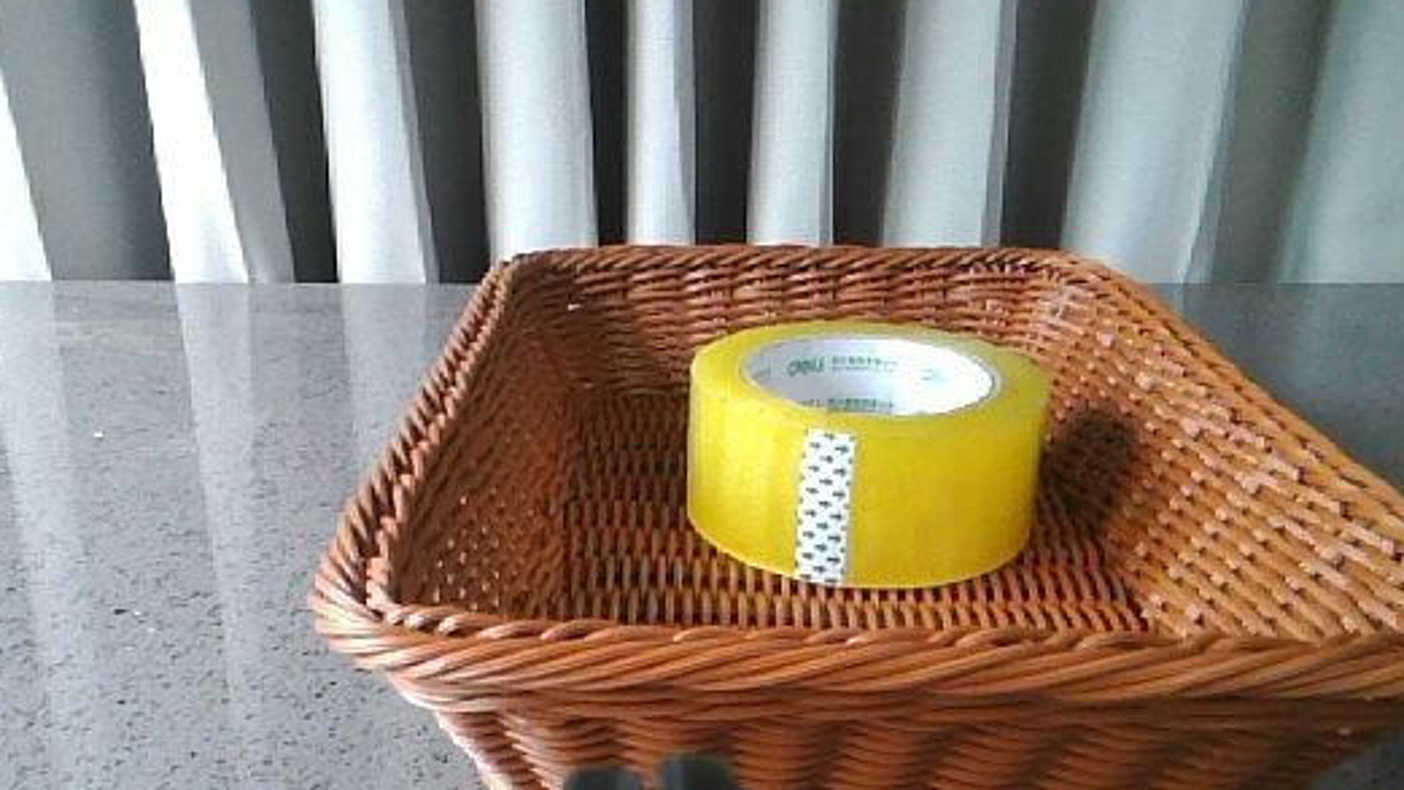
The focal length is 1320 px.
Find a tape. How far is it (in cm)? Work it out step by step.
Pixel: (863, 451)
Edges: (691, 448), (1035, 460)
Size in pixels = sqrt((1035 - 691)^2 + (460 - 448)^2) = 344 px
Actual size: about 10.5 cm
Depth = focal length * actual size / size in pixels = 1320 * 10.5 / 344 = 40.3 cm
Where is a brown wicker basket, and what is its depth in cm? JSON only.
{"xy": [1227, 610], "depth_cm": 34.5}
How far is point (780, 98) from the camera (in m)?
0.729
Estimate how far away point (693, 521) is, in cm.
43.3
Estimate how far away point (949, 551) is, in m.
0.394
